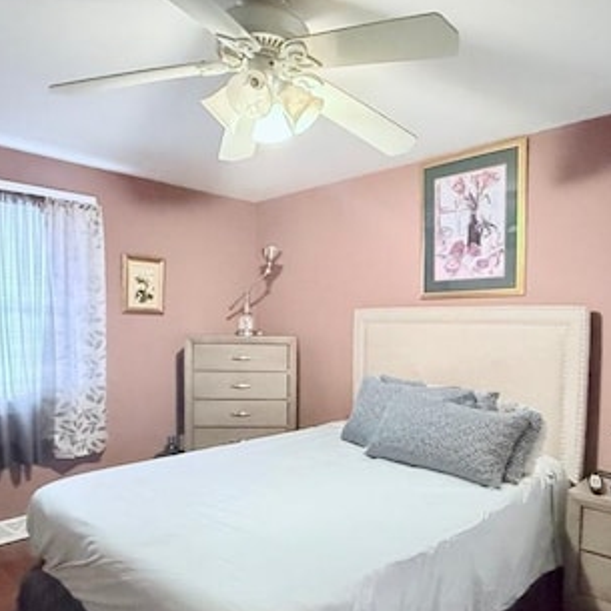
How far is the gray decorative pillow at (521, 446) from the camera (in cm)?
202.5
